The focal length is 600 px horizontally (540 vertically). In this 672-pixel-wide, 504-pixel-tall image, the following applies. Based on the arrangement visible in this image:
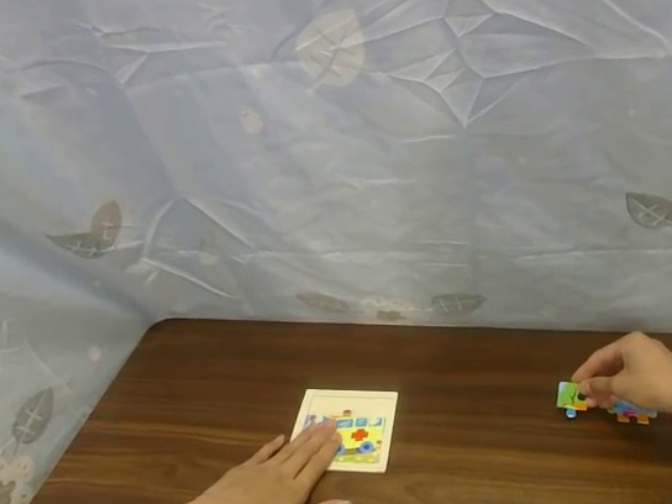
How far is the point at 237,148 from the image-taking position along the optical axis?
0.594m

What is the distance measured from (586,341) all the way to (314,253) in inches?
14.16

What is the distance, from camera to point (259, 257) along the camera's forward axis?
71.8 centimetres

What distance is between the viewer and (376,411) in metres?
0.665

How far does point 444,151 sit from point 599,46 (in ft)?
0.522

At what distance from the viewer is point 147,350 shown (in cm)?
82.3

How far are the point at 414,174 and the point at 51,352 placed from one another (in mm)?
459

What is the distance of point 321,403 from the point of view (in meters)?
0.687

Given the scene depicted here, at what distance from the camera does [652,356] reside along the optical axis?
53.4 centimetres

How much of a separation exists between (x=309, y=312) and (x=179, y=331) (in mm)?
196

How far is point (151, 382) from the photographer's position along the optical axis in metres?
0.766

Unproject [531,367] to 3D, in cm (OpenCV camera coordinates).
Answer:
(23.3, 15.4, 68.8)

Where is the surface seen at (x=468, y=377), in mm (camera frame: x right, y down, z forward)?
(157, 166, 689)

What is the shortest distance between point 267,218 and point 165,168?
11.6 cm

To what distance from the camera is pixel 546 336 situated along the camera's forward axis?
0.731 meters

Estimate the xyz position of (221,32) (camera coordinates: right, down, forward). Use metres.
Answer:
(-0.093, -0.201, 0.511)

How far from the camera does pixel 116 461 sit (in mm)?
667

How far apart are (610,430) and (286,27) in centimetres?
53.6
